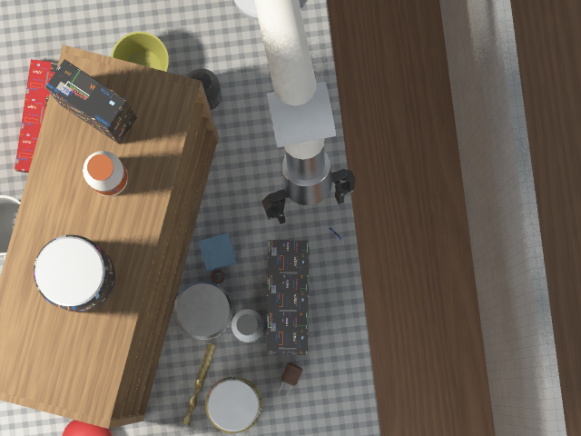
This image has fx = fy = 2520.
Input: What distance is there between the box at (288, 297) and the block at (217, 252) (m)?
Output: ~0.22m
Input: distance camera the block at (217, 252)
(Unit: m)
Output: ~3.65m
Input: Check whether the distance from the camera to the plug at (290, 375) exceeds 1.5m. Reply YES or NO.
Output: YES
